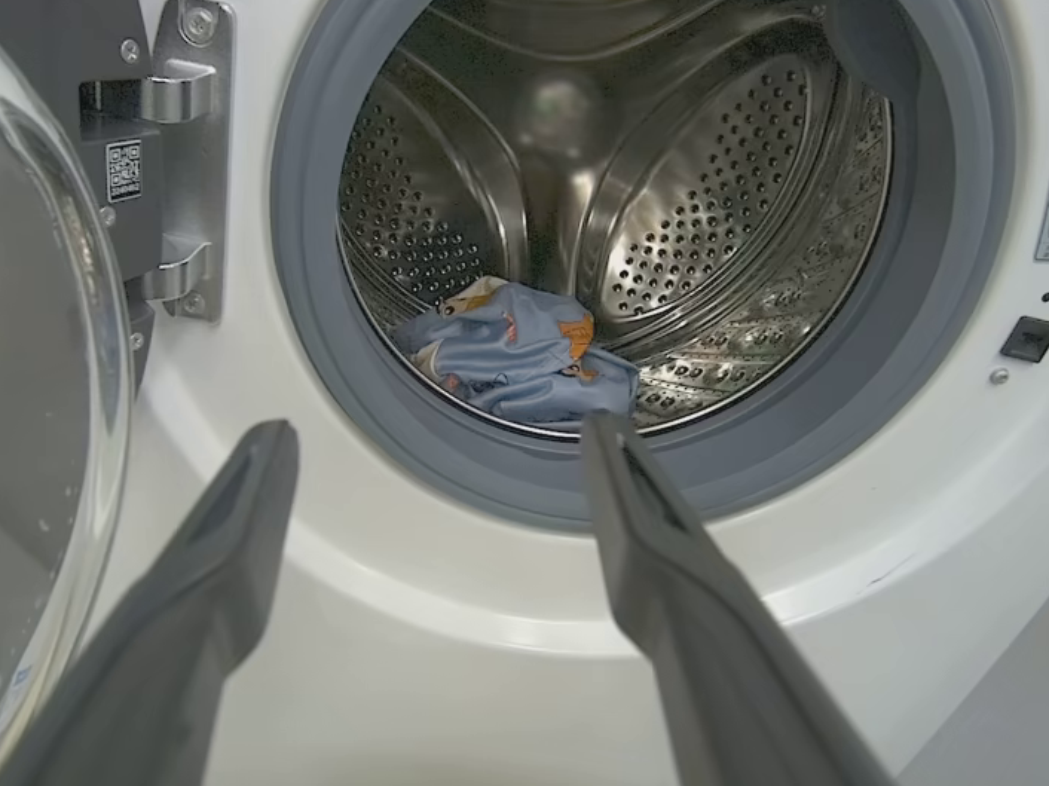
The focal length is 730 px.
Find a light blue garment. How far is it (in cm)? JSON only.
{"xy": [492, 345], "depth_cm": 48.9}
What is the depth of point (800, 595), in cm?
41.5
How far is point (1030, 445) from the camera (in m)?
0.366
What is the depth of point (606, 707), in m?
0.440
